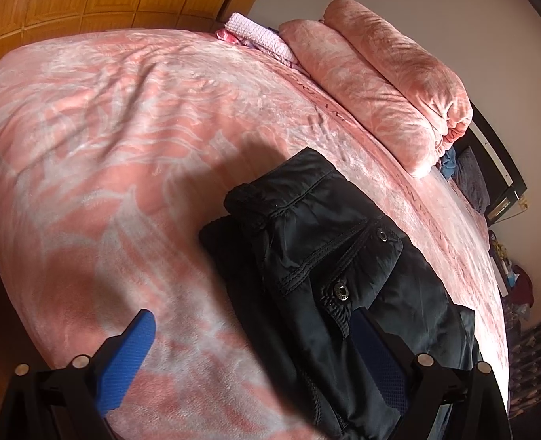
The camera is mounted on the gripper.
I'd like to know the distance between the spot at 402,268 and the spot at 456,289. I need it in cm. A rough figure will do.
32
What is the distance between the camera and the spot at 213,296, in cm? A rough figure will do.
14
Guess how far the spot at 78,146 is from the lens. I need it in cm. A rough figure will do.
15
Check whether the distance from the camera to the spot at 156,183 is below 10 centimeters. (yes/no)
no
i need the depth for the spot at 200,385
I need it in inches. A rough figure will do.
4
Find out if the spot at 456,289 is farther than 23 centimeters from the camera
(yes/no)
yes
